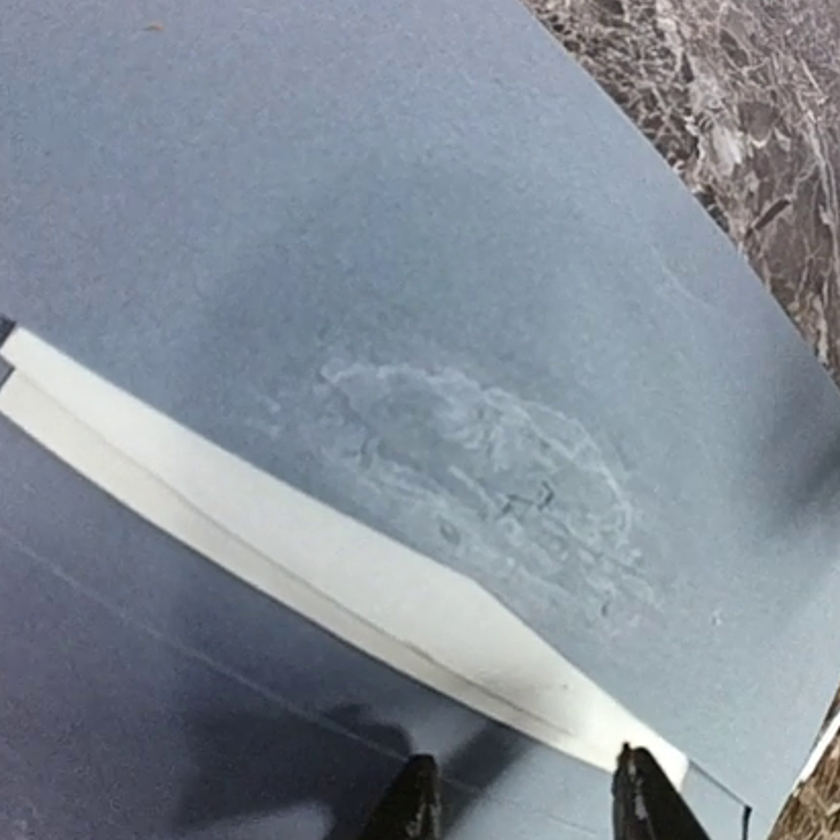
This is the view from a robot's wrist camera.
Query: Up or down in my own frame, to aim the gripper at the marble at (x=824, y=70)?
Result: Move the gripper up.
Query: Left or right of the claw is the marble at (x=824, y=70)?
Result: Going by the photo, right.
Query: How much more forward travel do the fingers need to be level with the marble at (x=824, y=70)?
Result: Close to 129 millimetres.
